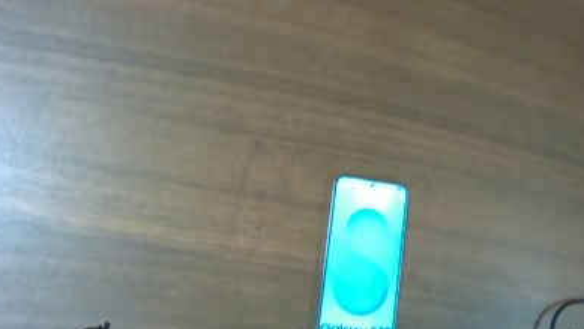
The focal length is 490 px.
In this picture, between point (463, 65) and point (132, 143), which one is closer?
point (132, 143)

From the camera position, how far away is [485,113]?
47.8 cm

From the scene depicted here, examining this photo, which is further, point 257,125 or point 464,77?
point 464,77

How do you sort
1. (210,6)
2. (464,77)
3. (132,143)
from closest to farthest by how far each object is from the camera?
(132,143) → (210,6) → (464,77)

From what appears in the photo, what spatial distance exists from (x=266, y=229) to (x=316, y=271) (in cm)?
5.7

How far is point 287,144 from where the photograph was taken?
1.444ft

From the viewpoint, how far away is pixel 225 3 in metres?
0.451

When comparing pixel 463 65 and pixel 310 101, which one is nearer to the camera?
pixel 310 101

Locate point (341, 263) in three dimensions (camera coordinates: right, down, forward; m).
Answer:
(0.044, 0.087, 0.424)

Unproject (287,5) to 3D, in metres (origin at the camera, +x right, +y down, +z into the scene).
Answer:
(-0.003, -0.147, 0.460)

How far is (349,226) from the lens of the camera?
43.0cm

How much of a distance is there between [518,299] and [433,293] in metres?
0.094

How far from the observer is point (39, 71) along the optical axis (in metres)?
0.418

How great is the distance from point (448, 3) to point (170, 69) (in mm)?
281

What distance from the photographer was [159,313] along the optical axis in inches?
15.83

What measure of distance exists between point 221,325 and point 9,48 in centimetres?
27.8

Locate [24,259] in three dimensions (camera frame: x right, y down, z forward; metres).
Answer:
(-0.202, 0.073, 0.394)

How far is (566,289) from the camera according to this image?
46.3 centimetres

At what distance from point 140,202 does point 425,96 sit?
27.7cm

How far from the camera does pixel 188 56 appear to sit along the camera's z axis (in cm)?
43.9

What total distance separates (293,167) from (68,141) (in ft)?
0.597

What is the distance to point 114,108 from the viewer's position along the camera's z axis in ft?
1.385

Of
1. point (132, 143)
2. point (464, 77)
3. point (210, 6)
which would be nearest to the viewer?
point (132, 143)
